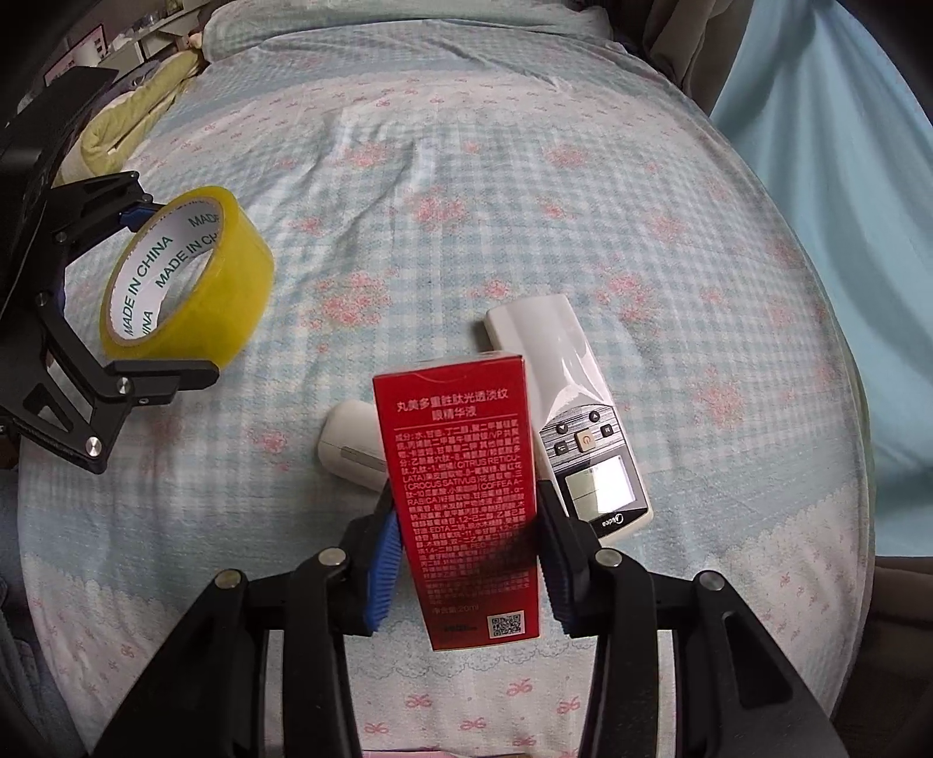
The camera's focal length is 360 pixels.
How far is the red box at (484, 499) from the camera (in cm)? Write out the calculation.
Real size ≈ 3.9 cm
Edge pixels: (397, 512), (534, 492)
Apparent size = sqrt((534 - 397)^2 + (512 - 492)^2) = 138 px
Distance = focal length * real size / apparent size = 360 * 3.9 / 138 = 10.2 cm
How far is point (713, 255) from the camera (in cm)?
26.8
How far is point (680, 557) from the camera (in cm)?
19.0
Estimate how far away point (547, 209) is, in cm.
25.7
